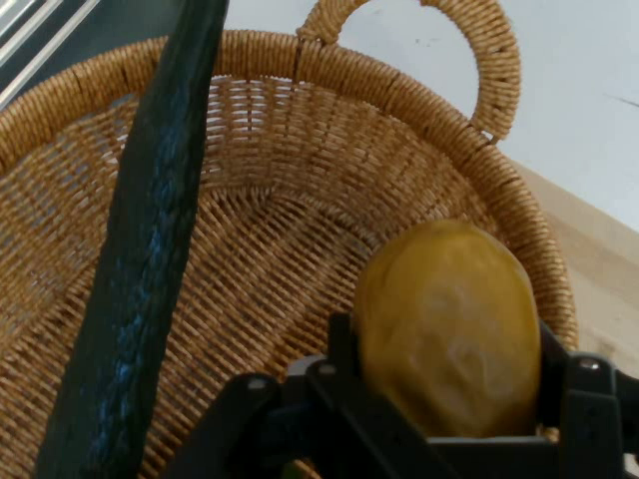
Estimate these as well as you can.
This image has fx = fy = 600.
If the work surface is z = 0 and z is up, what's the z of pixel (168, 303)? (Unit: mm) 57 millimeters.
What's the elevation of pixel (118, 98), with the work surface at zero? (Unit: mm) 61 millimeters.
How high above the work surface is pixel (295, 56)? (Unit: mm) 77 millimeters.
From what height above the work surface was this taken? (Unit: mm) 295 millimeters.
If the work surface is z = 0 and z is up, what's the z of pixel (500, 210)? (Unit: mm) 65 millimeters.
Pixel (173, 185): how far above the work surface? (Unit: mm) 78 millimeters.
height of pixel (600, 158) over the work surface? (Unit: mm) 0 millimeters.
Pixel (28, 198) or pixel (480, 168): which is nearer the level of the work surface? Pixel (28, 198).
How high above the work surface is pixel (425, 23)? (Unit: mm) 0 millimeters.
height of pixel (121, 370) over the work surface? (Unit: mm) 60 millimeters.
